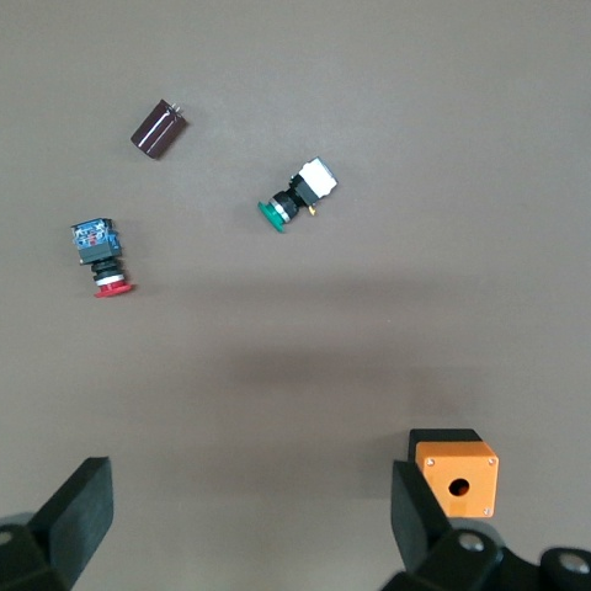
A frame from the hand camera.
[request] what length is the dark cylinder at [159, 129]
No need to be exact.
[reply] 2 inches
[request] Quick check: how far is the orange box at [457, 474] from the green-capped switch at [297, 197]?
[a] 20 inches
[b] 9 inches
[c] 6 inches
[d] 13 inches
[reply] d
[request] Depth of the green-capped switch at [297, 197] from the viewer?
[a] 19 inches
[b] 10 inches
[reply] a
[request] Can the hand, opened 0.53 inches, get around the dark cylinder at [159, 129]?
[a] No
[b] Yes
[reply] a
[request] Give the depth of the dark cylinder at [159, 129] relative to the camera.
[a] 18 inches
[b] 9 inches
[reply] a
